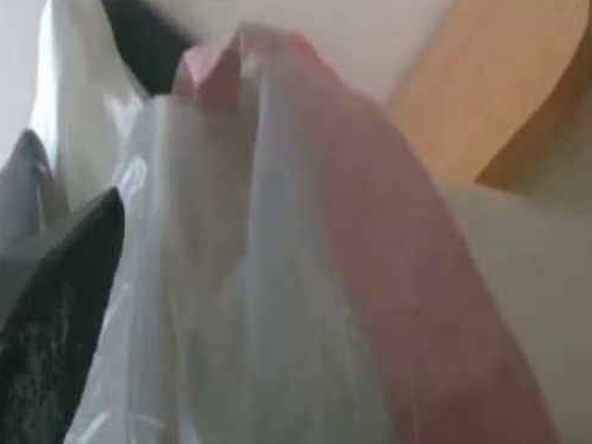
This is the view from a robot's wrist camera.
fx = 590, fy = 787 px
1. At what distance from the camera does pixel x=549, y=146 appear in cm? Roughly is fine. Digits only.
29
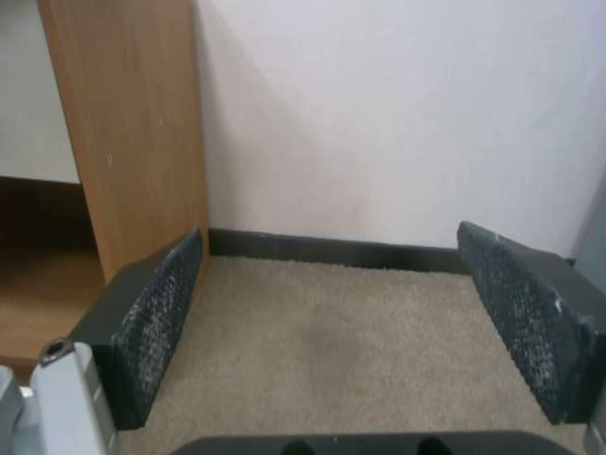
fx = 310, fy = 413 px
2. At what distance from the camera does pixel x=410, y=300 appear in cm? Roughly is fine. Digits only.
69
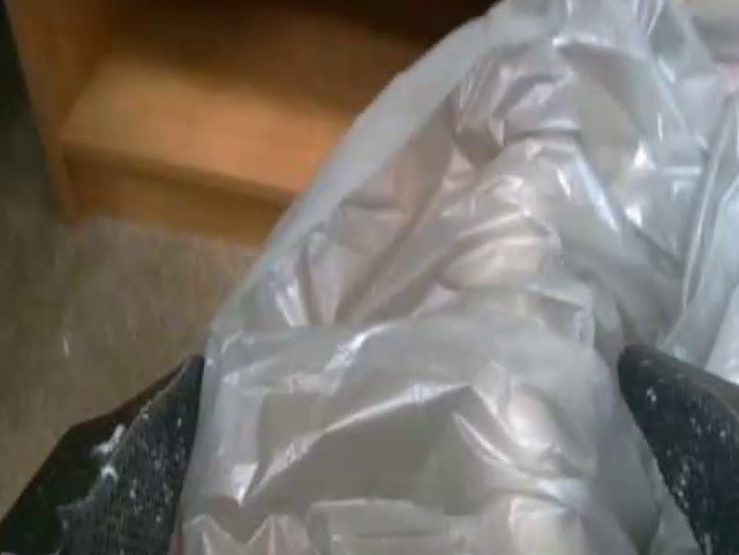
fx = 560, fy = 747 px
3. At what distance from the camera does pixel x=83, y=280 appear in cm? Roughly is fine. Digits only.
43
